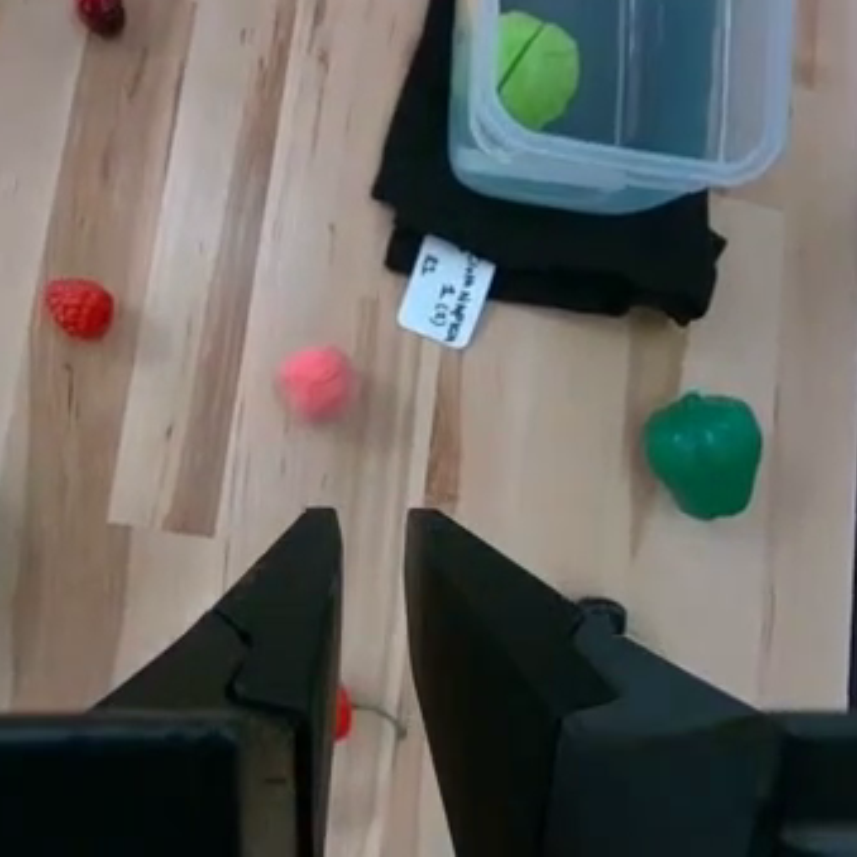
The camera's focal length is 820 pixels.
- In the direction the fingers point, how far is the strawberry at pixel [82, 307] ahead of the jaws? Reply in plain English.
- Close to 8.6 inches.
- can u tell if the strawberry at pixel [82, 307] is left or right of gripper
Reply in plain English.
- Going by the photo, left.
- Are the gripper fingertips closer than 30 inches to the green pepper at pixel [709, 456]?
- Yep
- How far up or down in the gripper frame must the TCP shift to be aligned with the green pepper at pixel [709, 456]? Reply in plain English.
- The gripper should go 3.2 inches down.
